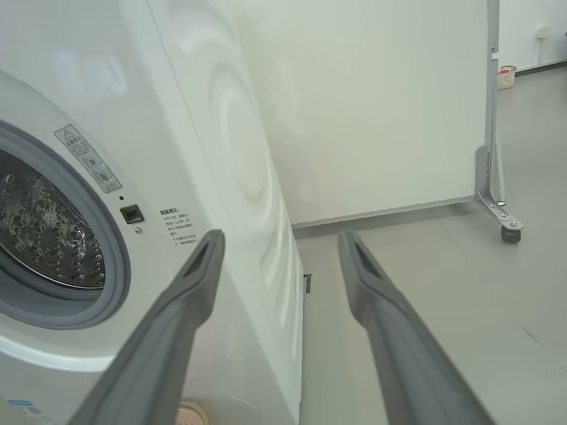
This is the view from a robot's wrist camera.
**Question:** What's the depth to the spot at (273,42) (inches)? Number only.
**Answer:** 30.8

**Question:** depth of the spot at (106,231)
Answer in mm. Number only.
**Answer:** 337

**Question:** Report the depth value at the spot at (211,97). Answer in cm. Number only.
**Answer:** 39.4

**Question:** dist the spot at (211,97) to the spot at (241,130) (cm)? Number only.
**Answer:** 11.5

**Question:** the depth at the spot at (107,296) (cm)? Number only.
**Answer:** 38.2

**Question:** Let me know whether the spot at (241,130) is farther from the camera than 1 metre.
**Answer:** no

